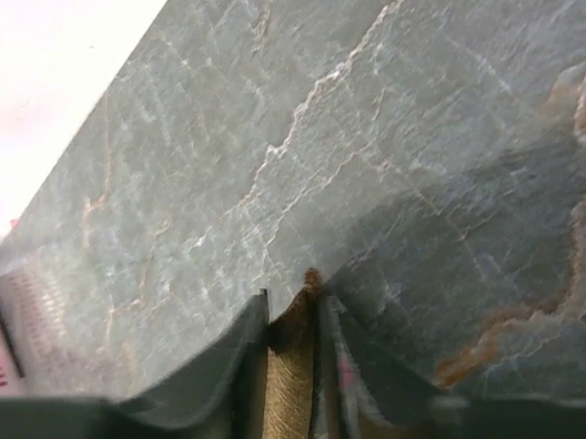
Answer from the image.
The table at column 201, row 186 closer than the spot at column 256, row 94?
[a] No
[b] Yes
a
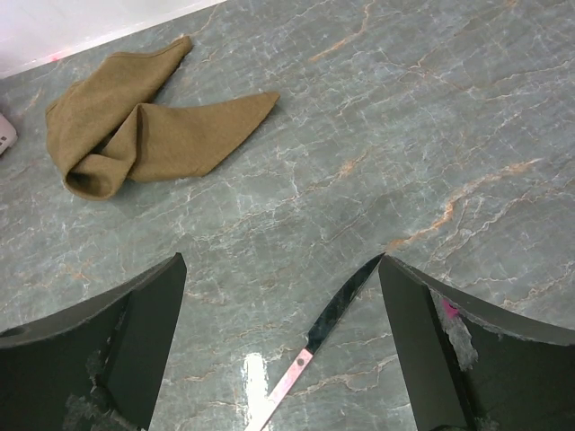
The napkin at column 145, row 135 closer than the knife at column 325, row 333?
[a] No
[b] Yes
a
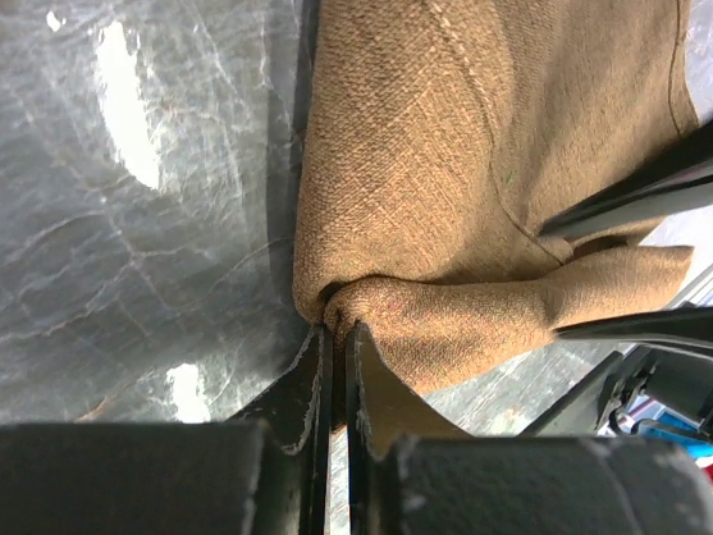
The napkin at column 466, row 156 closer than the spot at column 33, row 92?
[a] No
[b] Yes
a
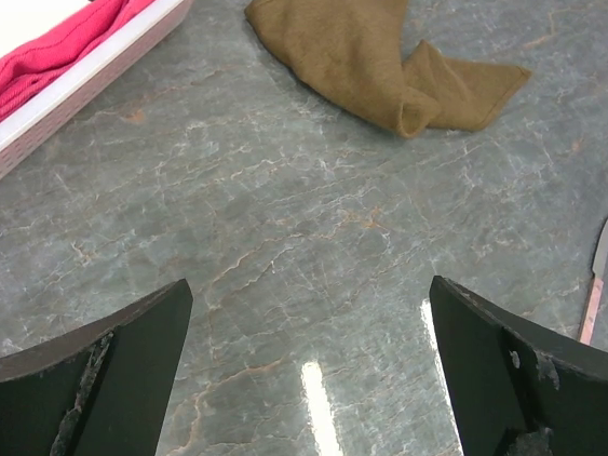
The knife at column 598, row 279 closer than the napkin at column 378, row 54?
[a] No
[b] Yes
a
